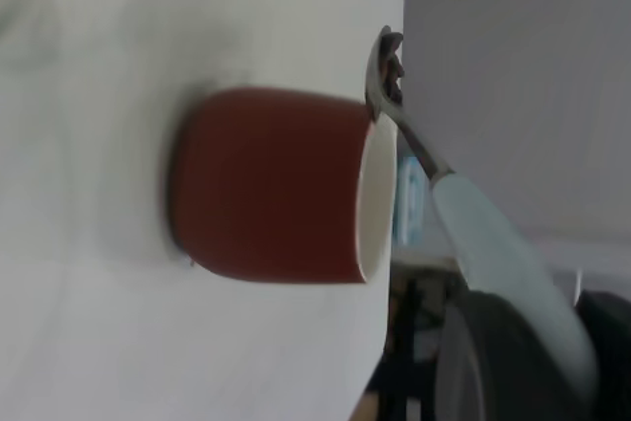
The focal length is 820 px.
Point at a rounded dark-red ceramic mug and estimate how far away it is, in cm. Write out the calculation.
Location: (283, 173)
Edge pixels: (275, 282), (287, 91)
Apparent size = sqrt((287 - 275)^2 + (282 - 91)^2) = 191 px
Real size ≈ 8.4 cm
Distance from the camera = focal length * real size / apparent size = 820 * 8.4 / 191 = 36.1 cm
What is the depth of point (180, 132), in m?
0.374
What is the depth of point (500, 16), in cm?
131.9
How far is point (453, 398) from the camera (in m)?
0.119
